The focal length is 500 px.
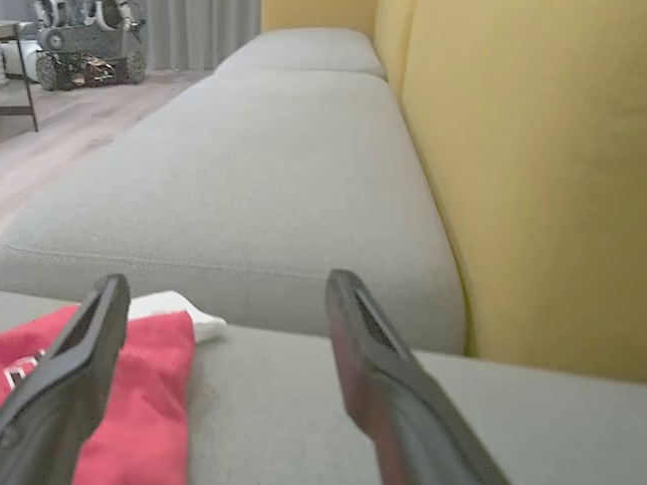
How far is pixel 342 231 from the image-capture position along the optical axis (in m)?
0.559

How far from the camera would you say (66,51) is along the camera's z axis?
2.813 m

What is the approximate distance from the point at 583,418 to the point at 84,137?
212.3 centimetres

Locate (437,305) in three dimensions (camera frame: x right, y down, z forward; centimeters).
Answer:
(11.3, 6.5, 53.8)

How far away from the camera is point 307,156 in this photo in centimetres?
73.5

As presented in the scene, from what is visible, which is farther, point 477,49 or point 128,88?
point 128,88

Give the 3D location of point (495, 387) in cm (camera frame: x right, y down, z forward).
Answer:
(10.9, 9.4, 34.6)

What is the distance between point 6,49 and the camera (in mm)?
2930

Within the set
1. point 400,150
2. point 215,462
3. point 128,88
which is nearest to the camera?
point 215,462

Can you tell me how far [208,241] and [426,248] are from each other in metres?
0.239

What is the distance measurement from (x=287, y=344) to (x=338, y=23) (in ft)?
8.121

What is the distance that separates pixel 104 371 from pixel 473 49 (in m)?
0.708

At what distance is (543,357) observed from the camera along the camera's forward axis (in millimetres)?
486

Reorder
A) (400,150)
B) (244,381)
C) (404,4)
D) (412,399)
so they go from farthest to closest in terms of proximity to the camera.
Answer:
(404,4)
(400,150)
(244,381)
(412,399)

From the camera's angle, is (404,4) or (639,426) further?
(404,4)

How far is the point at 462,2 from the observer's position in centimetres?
81.3

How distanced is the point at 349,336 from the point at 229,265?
0.431 m

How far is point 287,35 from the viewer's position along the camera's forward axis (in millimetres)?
2224

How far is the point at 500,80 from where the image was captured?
0.568m

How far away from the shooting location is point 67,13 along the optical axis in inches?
119.52

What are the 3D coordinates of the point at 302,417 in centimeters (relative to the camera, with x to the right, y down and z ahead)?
(-1.2, 10.1, 28.7)

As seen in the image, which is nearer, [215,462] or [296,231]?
[215,462]
